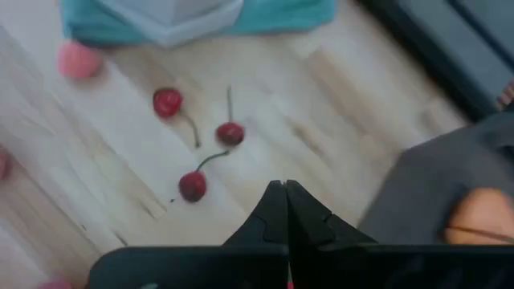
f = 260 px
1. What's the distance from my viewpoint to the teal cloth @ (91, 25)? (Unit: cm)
I'd say 19.9cm.
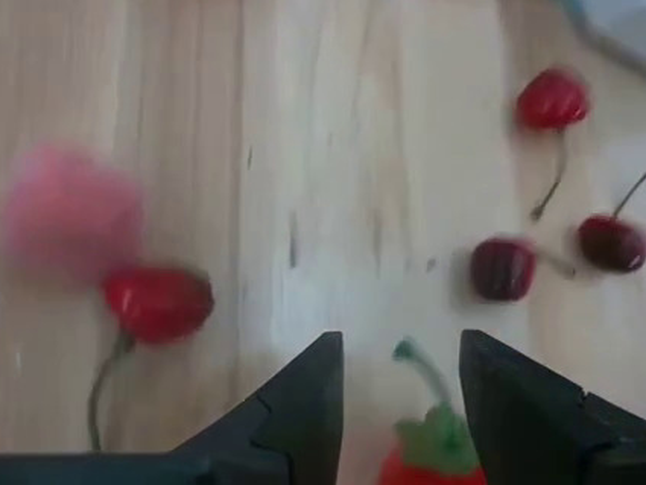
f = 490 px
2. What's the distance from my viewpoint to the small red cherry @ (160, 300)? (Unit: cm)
I'd say 11.4cm.
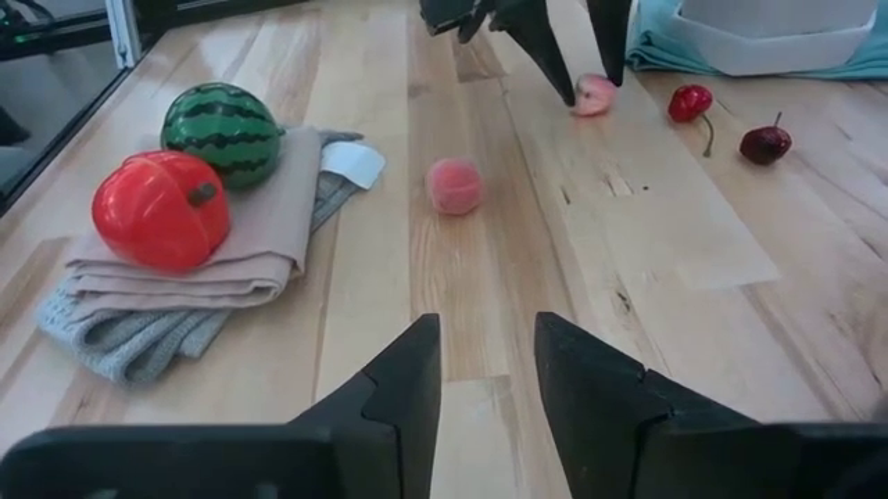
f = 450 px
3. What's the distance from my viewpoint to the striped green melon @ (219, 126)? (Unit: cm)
I'd say 23.6cm.
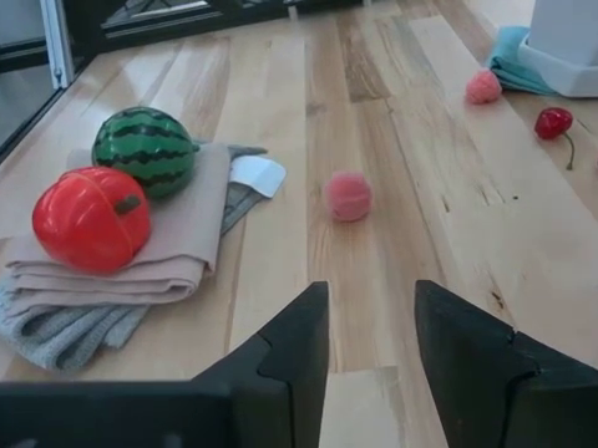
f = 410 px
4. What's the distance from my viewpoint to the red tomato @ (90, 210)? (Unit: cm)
I'd say 20.9cm.
